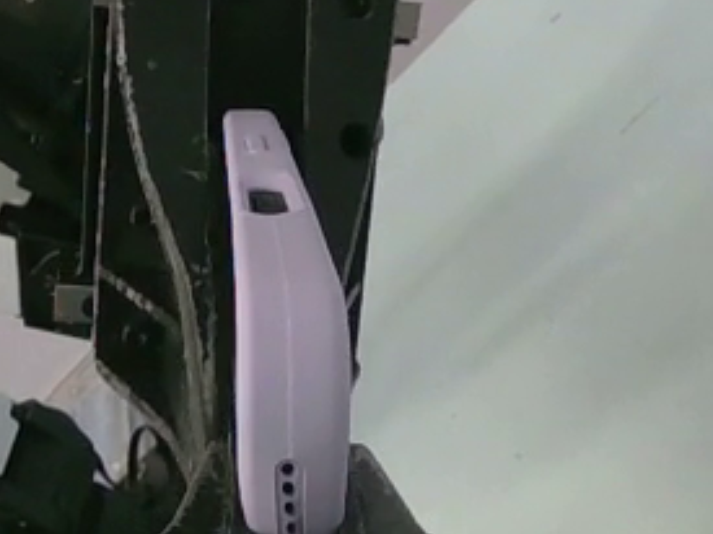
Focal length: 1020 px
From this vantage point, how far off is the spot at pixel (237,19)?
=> 0.231 m or so.
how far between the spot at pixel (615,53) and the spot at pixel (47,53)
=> Approximately 0.395 m.
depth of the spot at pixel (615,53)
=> 0.613 m or so.
